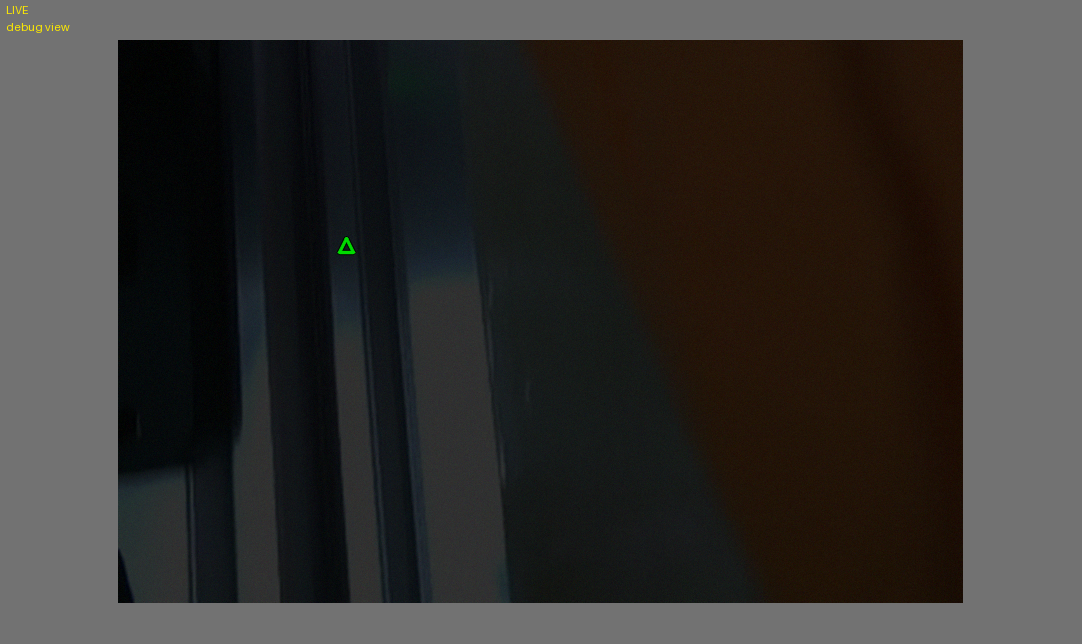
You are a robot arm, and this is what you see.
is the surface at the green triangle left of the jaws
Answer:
Yes.
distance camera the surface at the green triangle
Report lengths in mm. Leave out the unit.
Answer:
173
